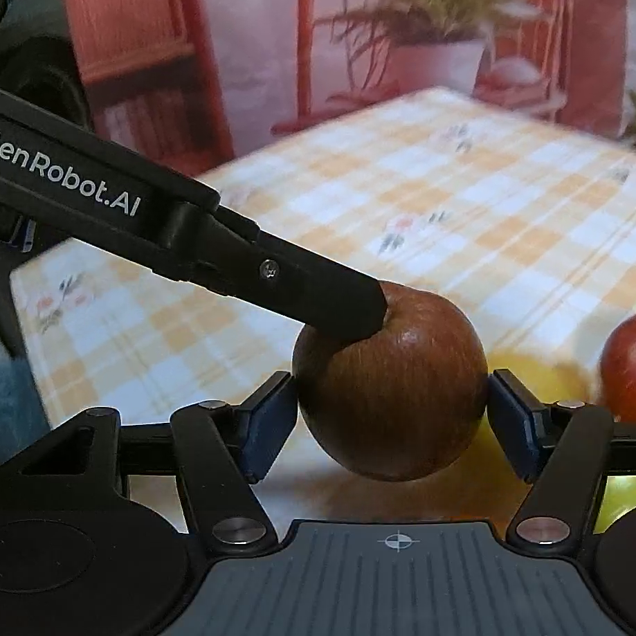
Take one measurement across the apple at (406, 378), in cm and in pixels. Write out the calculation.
Physical size ≈ 5.3 cm
Endpoints: (311, 433), (478, 337)
Size in pixels = √((478 − 311)² + (433 − 337)²) = 193 px
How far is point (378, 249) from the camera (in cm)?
36.7
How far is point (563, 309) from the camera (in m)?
0.298
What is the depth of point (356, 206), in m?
0.421
